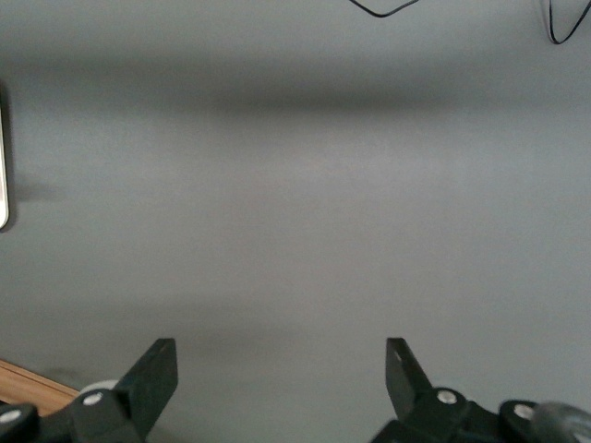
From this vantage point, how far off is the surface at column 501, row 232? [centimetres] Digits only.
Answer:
60.1
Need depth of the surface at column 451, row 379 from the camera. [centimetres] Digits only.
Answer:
65.7
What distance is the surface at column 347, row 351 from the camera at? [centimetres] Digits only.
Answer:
62.5
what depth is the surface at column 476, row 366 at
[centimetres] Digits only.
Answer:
63.7
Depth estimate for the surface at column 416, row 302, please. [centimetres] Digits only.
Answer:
61.5
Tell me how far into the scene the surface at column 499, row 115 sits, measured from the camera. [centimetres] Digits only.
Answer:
57.7
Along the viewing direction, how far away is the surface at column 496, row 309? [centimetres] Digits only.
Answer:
62.1
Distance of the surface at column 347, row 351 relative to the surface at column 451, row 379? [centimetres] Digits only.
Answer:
20.0
